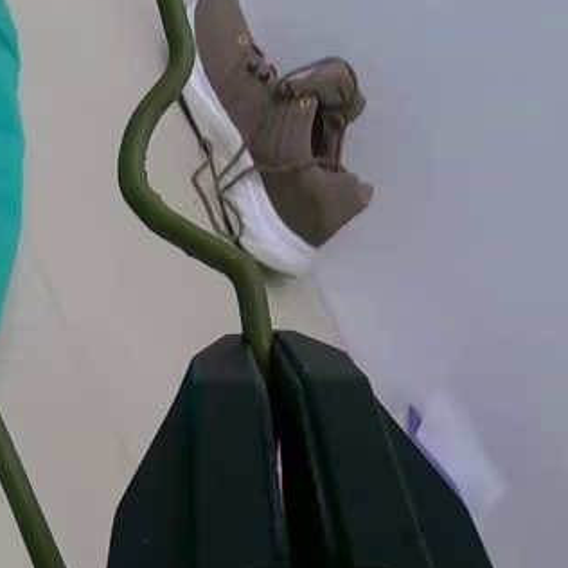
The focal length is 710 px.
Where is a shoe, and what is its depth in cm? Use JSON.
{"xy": [265, 126], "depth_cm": 55.3}
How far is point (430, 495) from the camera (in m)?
0.067
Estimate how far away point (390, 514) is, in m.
0.064
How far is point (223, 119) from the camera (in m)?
0.565
